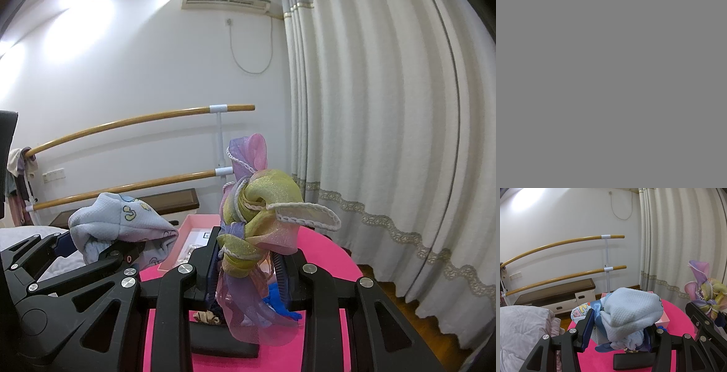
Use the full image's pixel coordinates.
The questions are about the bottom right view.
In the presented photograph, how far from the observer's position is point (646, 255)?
63.32 inches

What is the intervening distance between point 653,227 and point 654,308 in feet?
5.338

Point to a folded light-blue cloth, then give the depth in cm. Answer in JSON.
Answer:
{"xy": [631, 309], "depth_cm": 8.1}

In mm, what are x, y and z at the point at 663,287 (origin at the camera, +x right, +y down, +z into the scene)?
(793, 102, 1452)

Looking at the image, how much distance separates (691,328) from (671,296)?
1.175 m

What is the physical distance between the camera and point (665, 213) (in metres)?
1.064

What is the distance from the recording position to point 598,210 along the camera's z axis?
1403 mm

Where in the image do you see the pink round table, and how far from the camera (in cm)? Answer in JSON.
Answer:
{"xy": [675, 311], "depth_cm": 41.1}

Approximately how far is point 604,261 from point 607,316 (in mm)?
1692

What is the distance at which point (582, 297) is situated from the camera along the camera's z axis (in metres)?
1.399

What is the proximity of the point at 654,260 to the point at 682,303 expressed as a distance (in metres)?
0.811

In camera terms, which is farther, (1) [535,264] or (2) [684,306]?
(1) [535,264]

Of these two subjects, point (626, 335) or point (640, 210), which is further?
point (640, 210)

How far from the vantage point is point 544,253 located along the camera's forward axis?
130.0 centimetres

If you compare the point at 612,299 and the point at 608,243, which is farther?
the point at 608,243

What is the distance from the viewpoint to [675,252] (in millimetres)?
1093

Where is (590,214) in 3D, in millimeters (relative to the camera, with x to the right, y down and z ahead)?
(-383, -1098, 1382)

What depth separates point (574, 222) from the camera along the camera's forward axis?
1.336 metres

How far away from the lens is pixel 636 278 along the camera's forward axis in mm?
2114
